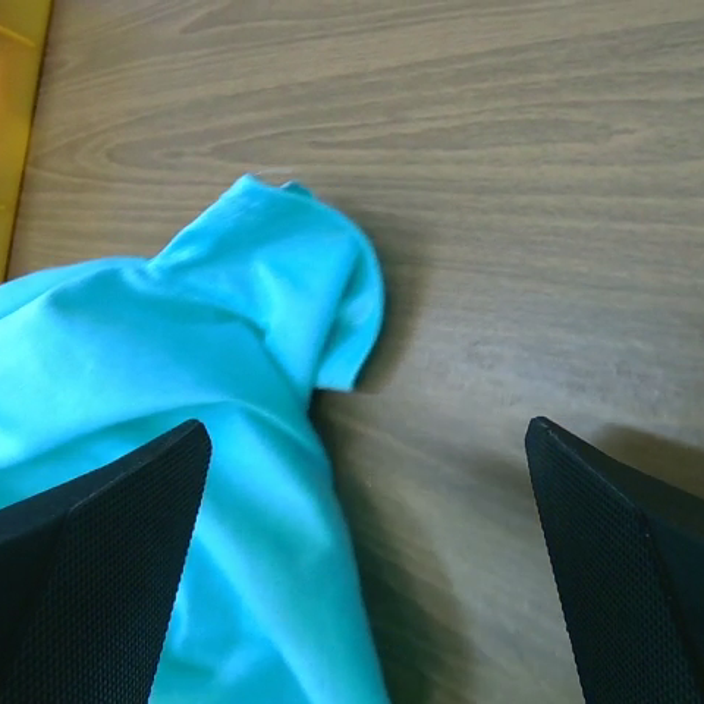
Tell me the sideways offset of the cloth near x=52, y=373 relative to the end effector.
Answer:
left 10.8 centimeters
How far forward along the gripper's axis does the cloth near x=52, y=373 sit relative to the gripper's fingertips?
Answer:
about 4.1 centimeters
